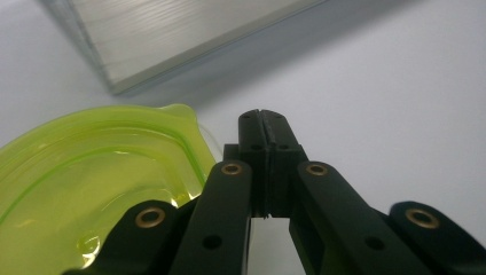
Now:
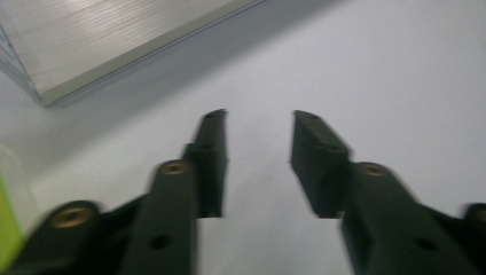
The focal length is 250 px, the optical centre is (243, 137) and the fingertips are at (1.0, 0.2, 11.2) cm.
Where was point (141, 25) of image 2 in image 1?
[204, 22]
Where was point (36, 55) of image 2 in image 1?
[109, 45]
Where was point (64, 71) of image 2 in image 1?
[135, 63]
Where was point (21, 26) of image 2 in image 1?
[95, 15]
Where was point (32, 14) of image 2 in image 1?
[104, 3]
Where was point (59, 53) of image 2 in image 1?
[129, 44]
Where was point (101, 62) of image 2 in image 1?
[168, 57]
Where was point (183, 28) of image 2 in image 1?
[245, 28]
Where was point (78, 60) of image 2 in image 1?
[146, 53]
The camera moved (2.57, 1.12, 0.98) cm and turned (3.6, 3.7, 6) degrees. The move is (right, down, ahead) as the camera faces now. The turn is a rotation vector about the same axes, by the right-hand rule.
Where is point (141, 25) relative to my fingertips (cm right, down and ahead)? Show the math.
Match in image 1: (204, 22)
Lens distortion: small
With the camera's turn undone = (204, 22) rotated by (-3.6, -3.7, -6) degrees = (178, 45)
Parallax in x = 178 - 141 = 37 px
Pixels from centre = 178 - 243 = -65 px
Depth = (focal length × move right - pixels from centre × move ahead) / parallax = (250 × 2.57 - (-65) × 0.98) / 37 = (642.5 - (-63.7)) / 37 = 706.2 / 37 = 19.1 cm
Right of the camera = (x - centre x) × depth / focal length = (141 - 243) × 19.1 / 250 = -7.8 cm
Down from the camera = (y - centre y) × depth / focal length = (25 - 137) × 19.1 / 250 = -8.6 cm
Offset = (right, down, depth) - fingertips = (-7.8, -8.6, 19.1) - (1.0, 0.2, 11.2) = (-8.8, -8.8, 7.9) cm
Would the fingertips close on that exact spot? no
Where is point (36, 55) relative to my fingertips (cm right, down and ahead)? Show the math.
Match in image 1: (109, 45)
Lens distortion: small
With the camera's turn undone = (109, 45) rotated by (-3.6, -3.7, -6) degrees = (82, 75)
Parallax in x = 82 - 36 = 46 px
Pixels from centre = 82 - 243 = -161 px
Depth = (focal length × move right - pixels from centre × move ahead) / parallax = (250 × 2.57 - (-161) × 0.98) / 46 = (642.5 - (-157.78)) / 46 = 800.28 / 46 = 17.4 cm
Right of the camera ≈ -14.6 cm
Down from the camera ≈ -5.8 cm
Offset = (right, down, depth) - fingertips = (-14.6, -5.8, 17.4) - (1.0, 0.2, 11.2) = (-15.6, -6.0, 6.2) cm
Would the fingertips close on that exact spot? no
